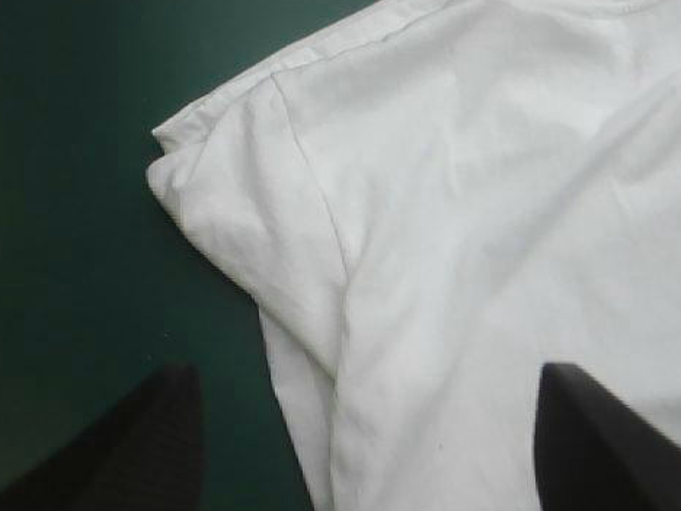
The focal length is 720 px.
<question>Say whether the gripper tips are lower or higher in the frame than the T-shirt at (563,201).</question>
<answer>lower</answer>
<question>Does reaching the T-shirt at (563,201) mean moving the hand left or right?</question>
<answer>right</answer>
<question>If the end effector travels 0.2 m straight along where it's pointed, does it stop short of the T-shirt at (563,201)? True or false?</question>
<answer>true</answer>
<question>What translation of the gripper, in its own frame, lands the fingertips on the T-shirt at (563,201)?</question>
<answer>0.108 m to the right; 0.056 m down; 0.272 m forward</answer>
